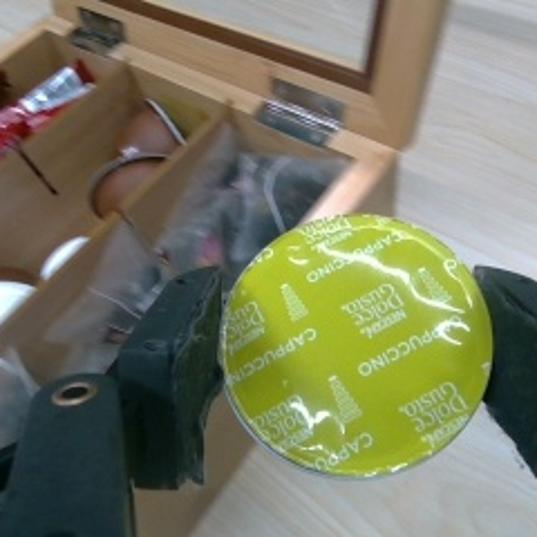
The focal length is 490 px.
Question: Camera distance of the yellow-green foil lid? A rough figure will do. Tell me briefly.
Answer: The estimated depth of the yellow-green foil lid from the camera is 0.09 m.

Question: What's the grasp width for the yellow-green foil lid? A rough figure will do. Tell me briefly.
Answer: Side to side, the width of the yellow-green foil lid is about 0.05 m.

